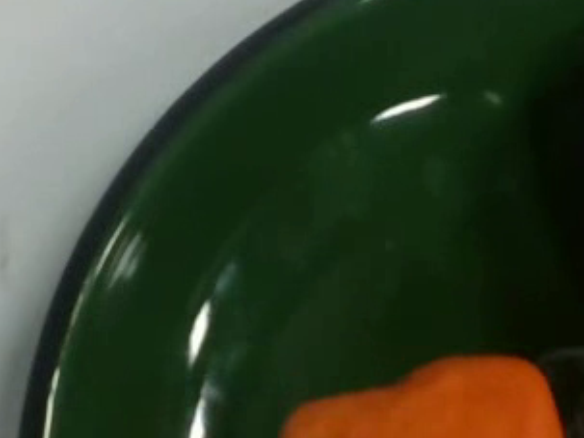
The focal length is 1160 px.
Prompt: From this vantage point, how far off is the spot at pixel (203, 220)? Tell me briefly.
Response: 22.8 cm from the camera.

Prompt: What is the depth value of the spot at pixel (128, 421)? Tell me briefly.
Response: Approximately 21.8 cm.

Prompt: Taking 30 cm as the threshold, is the spot at pixel (295, 147) beyond it from the camera?
Response: no

Prompt: Next, the distance between the spot at pixel (561, 26) and the spot at pixel (203, 220). Tell me briefly.
Response: Roughly 8.0 cm in a straight line.

Prompt: What is the distance between the camera and the spot at pixel (504, 60)? Tell me briefly.
Response: Close to 24.0 cm.

Prompt: From this vantage point, how far off is the spot at pixel (255, 367)? Tell me briefly.
Response: Somewhere near 23.2 cm.

Prompt: Report the point-to-point distance between the spot at pixel (128, 421) and the spot at pixel (295, 147). Tell me briefly.
Response: Best guess: 6.4 cm.

